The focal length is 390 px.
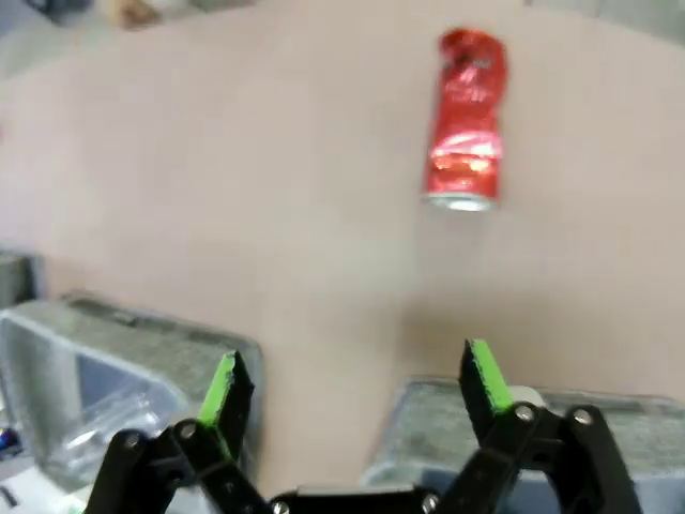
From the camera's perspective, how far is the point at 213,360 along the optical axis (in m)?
0.28

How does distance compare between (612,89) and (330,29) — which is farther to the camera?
(330,29)

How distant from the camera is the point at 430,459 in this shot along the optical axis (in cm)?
18.7

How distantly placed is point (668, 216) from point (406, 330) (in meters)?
0.24

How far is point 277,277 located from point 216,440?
0.23 m

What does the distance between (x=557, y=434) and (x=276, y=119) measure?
0.999ft

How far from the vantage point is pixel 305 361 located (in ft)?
1.05

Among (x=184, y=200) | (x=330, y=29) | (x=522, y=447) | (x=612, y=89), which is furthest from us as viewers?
(x=184, y=200)

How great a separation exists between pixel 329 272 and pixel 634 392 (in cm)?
27.8

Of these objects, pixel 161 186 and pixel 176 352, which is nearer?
pixel 176 352

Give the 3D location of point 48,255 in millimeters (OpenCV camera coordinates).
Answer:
(-391, -12, 413)

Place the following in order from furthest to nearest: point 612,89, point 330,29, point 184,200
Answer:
1. point 184,200
2. point 330,29
3. point 612,89

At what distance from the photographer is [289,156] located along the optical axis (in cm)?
31.2

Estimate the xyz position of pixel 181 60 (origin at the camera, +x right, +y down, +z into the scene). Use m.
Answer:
(-0.168, -0.211, 0.341)

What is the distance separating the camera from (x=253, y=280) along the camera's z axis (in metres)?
0.33

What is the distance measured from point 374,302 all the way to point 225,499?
0.769 ft

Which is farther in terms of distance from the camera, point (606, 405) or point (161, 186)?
point (161, 186)

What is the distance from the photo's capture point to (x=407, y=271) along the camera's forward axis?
292 mm

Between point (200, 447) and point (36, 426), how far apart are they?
441 mm

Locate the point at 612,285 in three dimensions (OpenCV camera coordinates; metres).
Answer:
(0.207, 0.016, 0.248)

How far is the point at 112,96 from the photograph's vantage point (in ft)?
1.22

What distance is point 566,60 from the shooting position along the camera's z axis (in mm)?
245

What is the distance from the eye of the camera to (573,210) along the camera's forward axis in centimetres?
25.4
